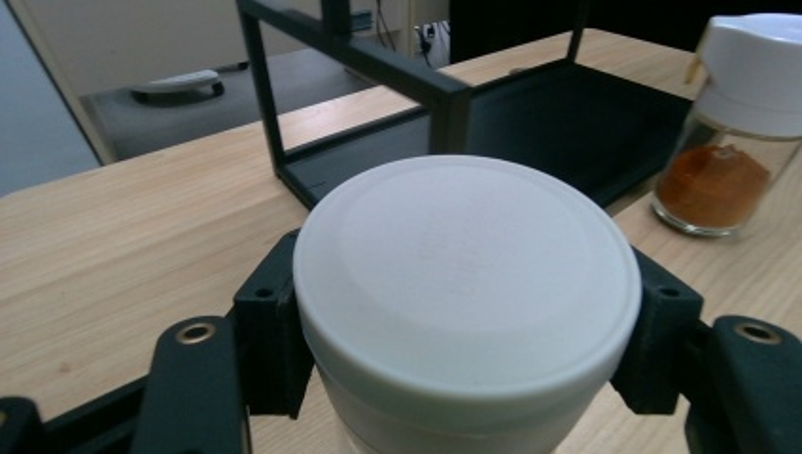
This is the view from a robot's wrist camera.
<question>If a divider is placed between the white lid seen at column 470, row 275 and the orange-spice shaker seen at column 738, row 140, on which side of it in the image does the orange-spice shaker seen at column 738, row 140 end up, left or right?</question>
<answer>right</answer>
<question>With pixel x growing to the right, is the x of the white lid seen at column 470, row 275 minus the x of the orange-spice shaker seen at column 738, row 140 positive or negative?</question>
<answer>negative</answer>
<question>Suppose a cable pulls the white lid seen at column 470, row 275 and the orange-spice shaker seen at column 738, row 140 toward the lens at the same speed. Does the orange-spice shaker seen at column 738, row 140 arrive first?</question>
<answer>no</answer>
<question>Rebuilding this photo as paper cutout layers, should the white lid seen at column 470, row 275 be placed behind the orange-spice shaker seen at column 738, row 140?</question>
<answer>no</answer>
